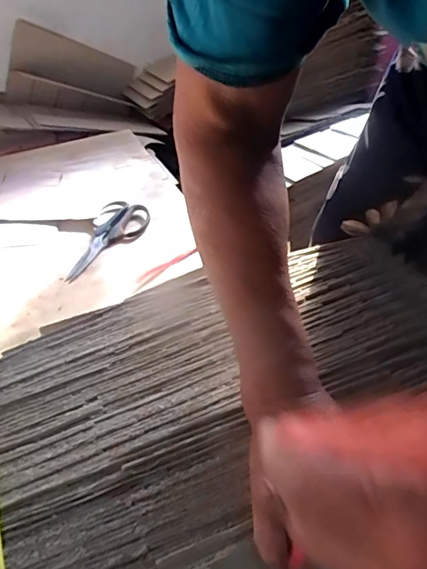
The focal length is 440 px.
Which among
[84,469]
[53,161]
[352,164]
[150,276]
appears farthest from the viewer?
[53,161]

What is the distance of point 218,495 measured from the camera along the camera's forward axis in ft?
0.96

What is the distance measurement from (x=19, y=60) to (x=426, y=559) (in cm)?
108.8

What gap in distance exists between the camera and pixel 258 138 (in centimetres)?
30.1

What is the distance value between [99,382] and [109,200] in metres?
0.48

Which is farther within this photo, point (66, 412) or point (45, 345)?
point (45, 345)

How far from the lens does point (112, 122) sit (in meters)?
0.97

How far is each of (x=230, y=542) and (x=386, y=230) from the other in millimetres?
361

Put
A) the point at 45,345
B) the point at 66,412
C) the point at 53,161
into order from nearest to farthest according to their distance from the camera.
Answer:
the point at 66,412, the point at 45,345, the point at 53,161

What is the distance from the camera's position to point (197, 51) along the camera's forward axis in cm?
26.0

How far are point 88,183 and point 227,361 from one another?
53.8 cm

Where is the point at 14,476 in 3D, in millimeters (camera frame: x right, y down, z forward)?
(-139, 136, 304)

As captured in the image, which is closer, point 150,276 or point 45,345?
point 45,345

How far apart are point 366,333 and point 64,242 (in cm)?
48.4

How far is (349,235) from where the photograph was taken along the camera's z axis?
49.2cm

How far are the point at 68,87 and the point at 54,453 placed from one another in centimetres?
92.3

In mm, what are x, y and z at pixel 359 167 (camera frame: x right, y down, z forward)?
(163, -127, 487)

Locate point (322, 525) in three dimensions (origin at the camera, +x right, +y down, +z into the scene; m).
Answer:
(0.036, 0.080, 0.139)

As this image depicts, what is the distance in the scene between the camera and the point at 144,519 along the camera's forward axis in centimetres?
28.3

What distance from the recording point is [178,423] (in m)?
0.33

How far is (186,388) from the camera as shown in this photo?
14.06 inches

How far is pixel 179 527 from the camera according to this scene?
279mm

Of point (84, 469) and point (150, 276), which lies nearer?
point (84, 469)
